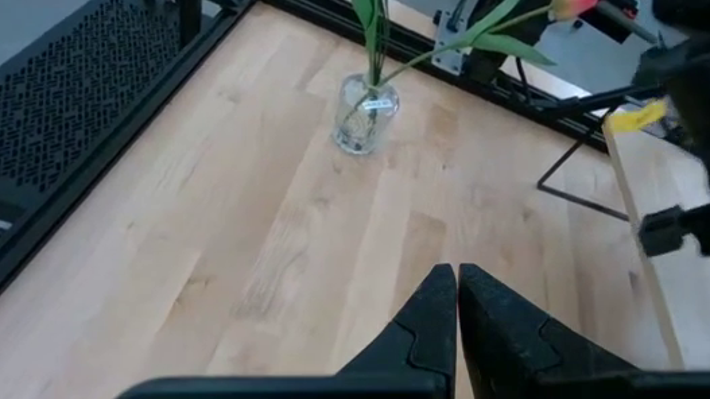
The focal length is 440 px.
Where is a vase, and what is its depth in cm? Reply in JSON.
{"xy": [369, 104], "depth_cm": 50.0}
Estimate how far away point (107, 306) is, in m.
0.348
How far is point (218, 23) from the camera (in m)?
0.578
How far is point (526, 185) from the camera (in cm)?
64.1
